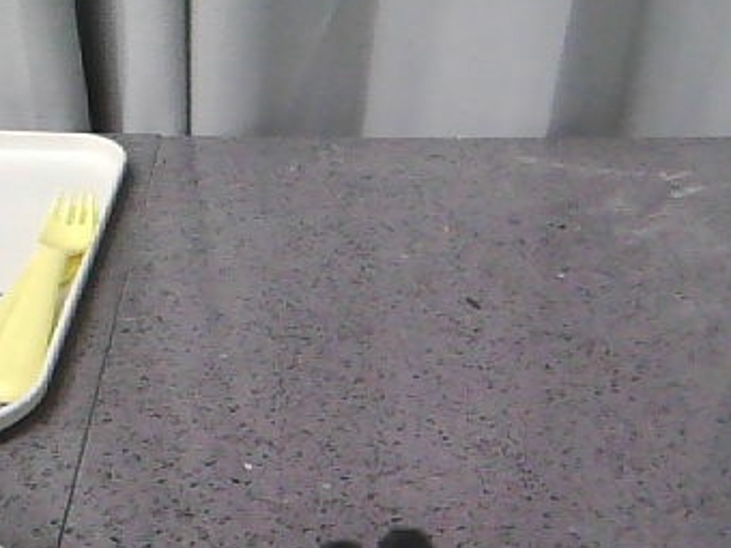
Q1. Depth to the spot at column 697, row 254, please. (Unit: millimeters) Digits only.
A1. 558

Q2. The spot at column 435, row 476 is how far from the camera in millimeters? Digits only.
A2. 406

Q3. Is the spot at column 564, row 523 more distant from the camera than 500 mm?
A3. no

